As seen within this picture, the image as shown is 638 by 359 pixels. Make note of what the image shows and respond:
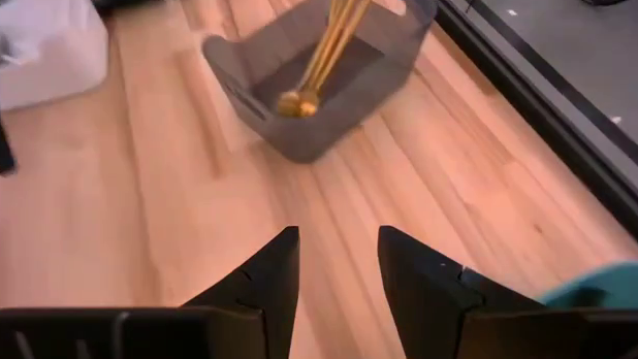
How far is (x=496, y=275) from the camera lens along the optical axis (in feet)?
0.893

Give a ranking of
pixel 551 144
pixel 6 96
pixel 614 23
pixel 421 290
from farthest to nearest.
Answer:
1. pixel 614 23
2. pixel 6 96
3. pixel 551 144
4. pixel 421 290

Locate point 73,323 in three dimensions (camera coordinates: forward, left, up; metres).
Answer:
(0.033, 0.025, -0.015)

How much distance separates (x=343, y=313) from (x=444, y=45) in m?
0.325

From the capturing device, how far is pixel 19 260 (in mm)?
294

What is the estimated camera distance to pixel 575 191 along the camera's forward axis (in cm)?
30.4

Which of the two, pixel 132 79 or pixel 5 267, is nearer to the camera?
pixel 5 267

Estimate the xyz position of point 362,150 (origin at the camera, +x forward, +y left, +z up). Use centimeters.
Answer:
(33.5, -4.4, 2.9)

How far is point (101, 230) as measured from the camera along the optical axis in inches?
12.00

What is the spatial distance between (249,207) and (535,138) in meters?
0.288

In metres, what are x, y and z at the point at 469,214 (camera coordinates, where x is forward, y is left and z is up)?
(0.298, -0.133, -0.031)

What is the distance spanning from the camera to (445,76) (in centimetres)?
37.6

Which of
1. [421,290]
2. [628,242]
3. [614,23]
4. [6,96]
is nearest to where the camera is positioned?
[421,290]

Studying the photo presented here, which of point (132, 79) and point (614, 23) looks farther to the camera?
point (614, 23)

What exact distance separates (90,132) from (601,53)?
188.5 centimetres

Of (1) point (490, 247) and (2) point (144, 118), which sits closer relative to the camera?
(1) point (490, 247)

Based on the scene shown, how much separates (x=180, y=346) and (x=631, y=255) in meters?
0.364

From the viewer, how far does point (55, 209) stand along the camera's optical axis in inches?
12.47

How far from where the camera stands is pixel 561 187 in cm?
30.7

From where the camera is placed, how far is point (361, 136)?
0.342 m

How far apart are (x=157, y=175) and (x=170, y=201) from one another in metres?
0.035

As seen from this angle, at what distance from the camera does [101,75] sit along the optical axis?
39.0cm

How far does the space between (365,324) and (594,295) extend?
0.505ft
